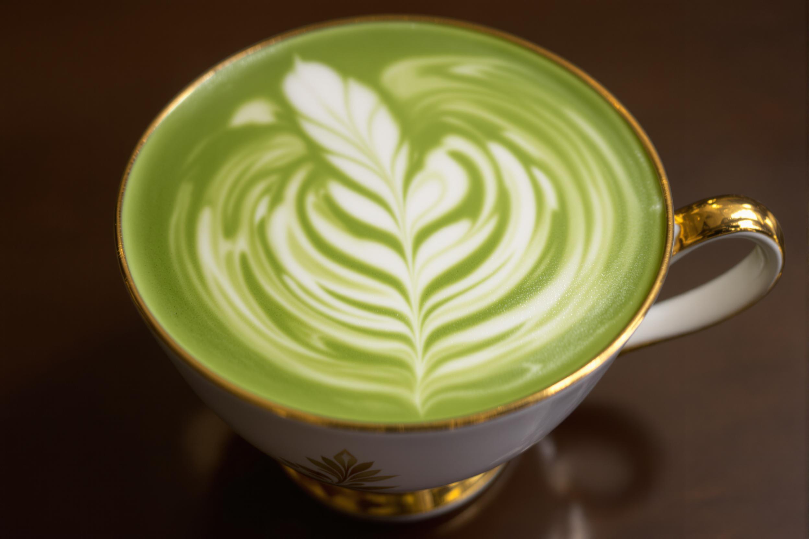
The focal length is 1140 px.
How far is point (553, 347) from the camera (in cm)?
19.3
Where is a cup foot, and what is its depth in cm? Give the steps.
Location: (396, 499)
Endpoints: (298, 485), (484, 490)
Apparent size = √((484 - 298)² + (490 - 485)²) = 186 px
True size ≈ 3.7 cm
Distance = focal length × true size / apparent size = 1140 × 3.7 / 186 = 22.7 cm
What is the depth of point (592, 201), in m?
0.217
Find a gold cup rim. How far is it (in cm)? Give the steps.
Location: (434, 423)
Endpoints: (123, 265), (673, 224)
Apparent size = √((673 - 123)² + (265 - 224)²) = 552 px
True size ≈ 8.9 cm
Distance = focal length × true size / apparent size = 1140 × 8.9 / 552 = 18.4 cm
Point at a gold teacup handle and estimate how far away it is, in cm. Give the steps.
Location: (729, 282)
Endpoints: (625, 350), (763, 206)
Apparent size = √((763 - 625)² + (350 - 206)²) = 199 px
True size ≈ 3.9 cm
Distance = focal length × true size / apparent size = 1140 × 3.9 / 199 = 22.3 cm
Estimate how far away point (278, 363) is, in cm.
19.0
